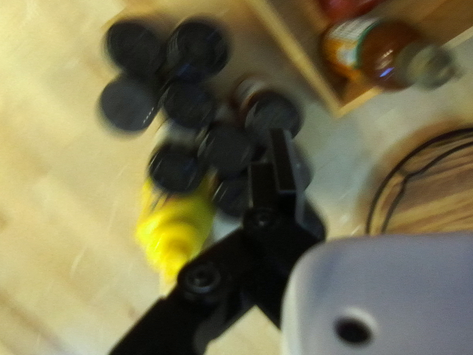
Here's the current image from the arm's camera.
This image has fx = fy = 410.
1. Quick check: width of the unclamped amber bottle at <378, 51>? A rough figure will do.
I'd say 51 millimetres.
